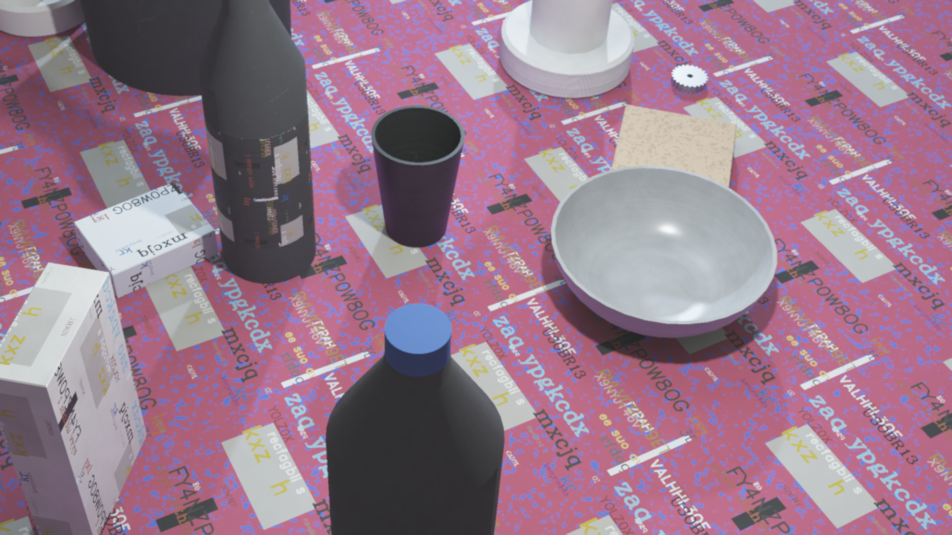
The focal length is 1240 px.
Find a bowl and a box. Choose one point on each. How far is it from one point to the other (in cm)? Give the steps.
Bowl: pixel (663, 250), depth: about 103.5 cm
Box: pixel (675, 143), depth: about 110.5 cm
Difference in the image plane: about 10.0 cm
Depth difference = 110.5 - 103.5 = 7.0 cm
Total distance = sqrt(difference in the image plane^2 + depth difference^2) = sqrt(10.0^2 + 7.0^2) = 12.2 cm
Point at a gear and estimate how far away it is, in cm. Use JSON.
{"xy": [689, 79], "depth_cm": 119.9}
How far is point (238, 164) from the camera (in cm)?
90.4
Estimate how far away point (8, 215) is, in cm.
103.3
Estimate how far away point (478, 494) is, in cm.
59.2
